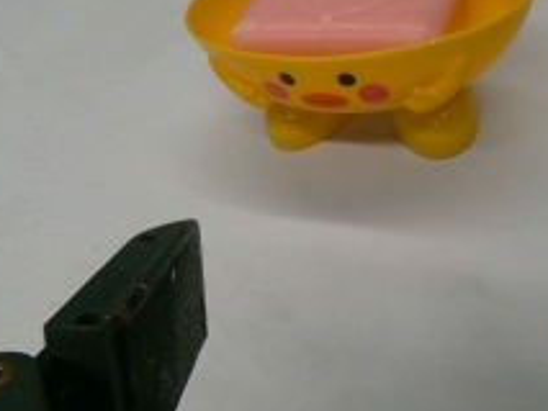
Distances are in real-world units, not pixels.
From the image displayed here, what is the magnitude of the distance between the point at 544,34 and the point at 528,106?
0.04 m

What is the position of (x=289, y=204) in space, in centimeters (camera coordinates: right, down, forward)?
(0.7, 0.0, 21.9)

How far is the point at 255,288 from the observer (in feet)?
0.65

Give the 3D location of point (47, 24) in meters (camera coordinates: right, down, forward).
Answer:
(-0.147, -0.119, 0.393)

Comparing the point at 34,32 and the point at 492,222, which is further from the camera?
the point at 34,32

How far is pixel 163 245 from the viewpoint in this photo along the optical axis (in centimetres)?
9.3

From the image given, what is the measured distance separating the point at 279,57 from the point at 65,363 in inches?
5.18

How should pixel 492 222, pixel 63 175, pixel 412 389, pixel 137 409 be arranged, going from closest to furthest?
pixel 137 409, pixel 412 389, pixel 492 222, pixel 63 175

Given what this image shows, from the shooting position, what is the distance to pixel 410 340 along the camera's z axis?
6.55 inches

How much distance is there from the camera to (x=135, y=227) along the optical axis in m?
0.24

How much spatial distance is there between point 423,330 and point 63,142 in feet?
0.70

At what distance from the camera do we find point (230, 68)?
202 mm

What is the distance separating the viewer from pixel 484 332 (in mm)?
160

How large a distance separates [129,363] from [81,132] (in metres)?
0.25

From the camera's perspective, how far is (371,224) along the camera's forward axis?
0.651 ft

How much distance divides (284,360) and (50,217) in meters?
0.14

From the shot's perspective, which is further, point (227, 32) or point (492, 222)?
point (227, 32)

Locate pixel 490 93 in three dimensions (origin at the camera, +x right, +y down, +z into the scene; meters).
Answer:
(0.087, -0.045, 0.219)

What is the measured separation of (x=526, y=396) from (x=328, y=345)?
0.201ft

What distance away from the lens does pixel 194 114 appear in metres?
0.28

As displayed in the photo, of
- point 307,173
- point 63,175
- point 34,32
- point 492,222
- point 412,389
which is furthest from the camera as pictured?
point 34,32

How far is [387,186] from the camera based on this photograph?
0.21m

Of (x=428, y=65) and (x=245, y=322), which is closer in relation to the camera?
(x=428, y=65)
